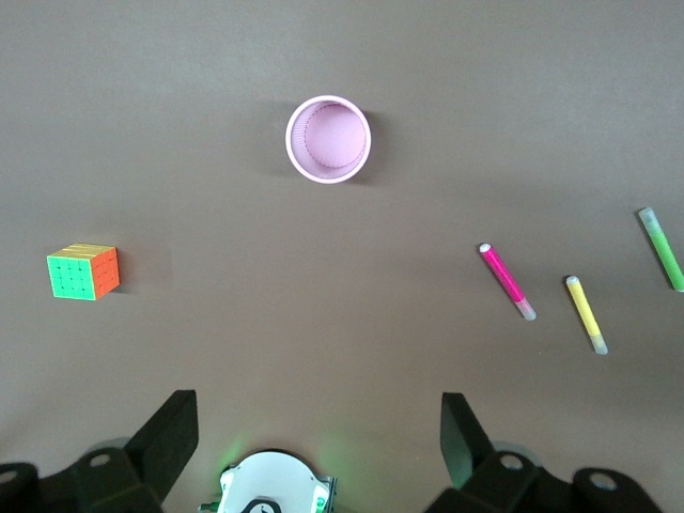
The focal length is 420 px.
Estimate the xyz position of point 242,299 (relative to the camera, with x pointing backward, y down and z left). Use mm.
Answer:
(-610, 57, 152)

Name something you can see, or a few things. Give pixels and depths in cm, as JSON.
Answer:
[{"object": "pink cup", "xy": [327, 138], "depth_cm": 52.5}, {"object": "colour cube", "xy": [84, 273], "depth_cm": 54.8}, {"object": "pink marker", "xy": [506, 282], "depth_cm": 56.6}]

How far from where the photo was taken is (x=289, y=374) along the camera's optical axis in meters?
0.646

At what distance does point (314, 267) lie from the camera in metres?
0.587

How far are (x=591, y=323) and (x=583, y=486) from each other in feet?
1.858

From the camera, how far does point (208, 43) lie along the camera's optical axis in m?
0.501

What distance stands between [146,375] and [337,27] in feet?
1.914

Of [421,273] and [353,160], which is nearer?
[353,160]

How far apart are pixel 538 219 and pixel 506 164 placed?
8.8cm

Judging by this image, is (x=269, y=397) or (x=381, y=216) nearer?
(x=381, y=216)

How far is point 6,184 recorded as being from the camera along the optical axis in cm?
57.3

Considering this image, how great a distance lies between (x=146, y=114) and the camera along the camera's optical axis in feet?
1.746

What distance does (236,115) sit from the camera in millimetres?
526

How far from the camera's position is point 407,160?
531mm

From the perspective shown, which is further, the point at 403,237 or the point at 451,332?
the point at 451,332

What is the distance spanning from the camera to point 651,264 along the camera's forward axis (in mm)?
555

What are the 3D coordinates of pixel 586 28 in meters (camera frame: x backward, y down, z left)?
(-0.471, -0.267, -0.277)

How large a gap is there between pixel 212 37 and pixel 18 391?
652 mm
